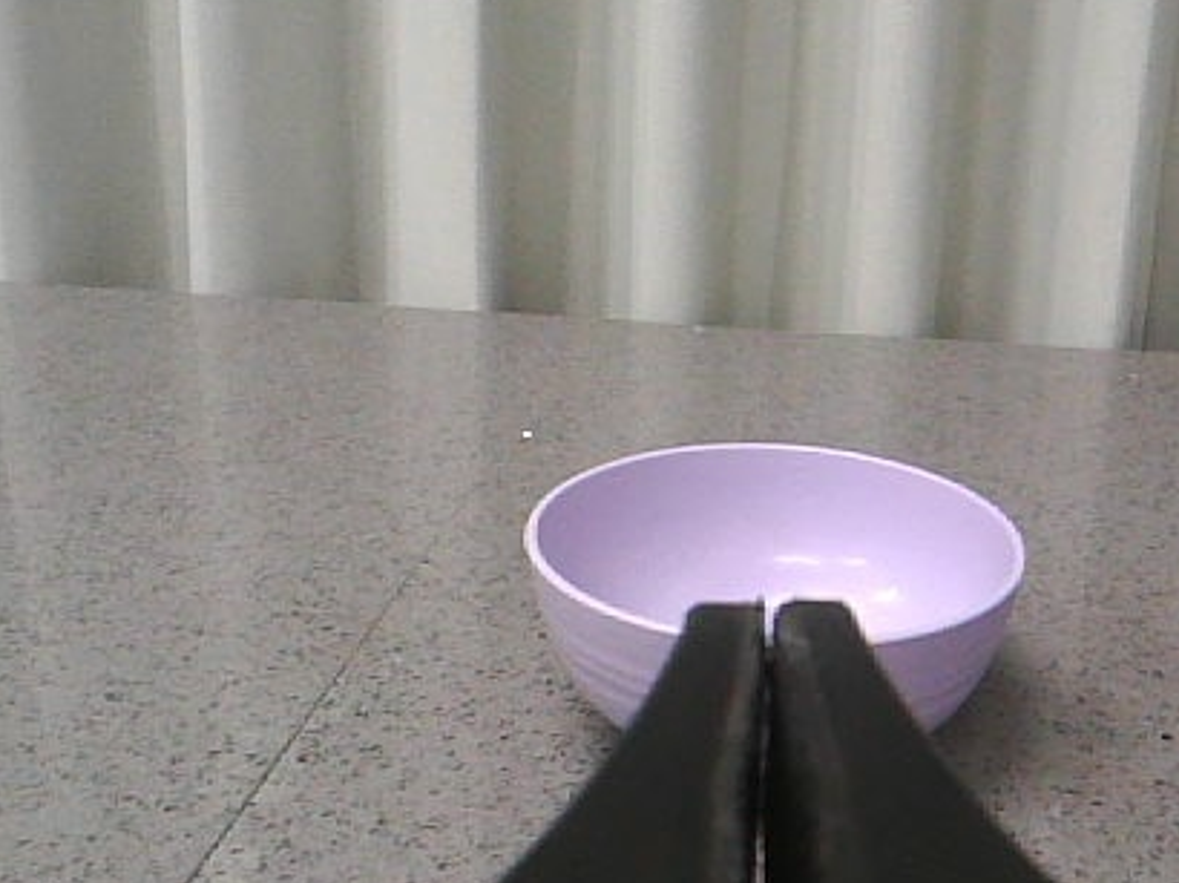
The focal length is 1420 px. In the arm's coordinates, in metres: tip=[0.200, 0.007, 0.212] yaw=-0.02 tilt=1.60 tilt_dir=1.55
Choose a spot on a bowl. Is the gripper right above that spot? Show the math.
Bowl: at (774, 524)
Where the gripper would land: below the image
Error right in the image ≈ 0.008 m
Error up in the image ≈ 0.290 m
Image right, in the arm's axes = (cos(yaw), sin(yaw)) = (cos(-0.02), sin(-0.02)) = (1.000, -0.020)
Image up, in the arm's axes = (-sin(yaw), cos(yaw)) = (0.020, 1.000)
Move = error right * image right + error up * image up = 0.008 * (1.000, -0.020) + 0.290 * (0.020, 1.000) = (0.014, 0.290) m
Target = tip + move = (0.200, 0.007) + (0.014, 0.290) = (0.214, 0.297) m
Length of the move = sqrt(0.014^2 + 0.290^2) = 0.290 m
Lined up (within 0.02 m)? 0.290 >= 0.02, so no
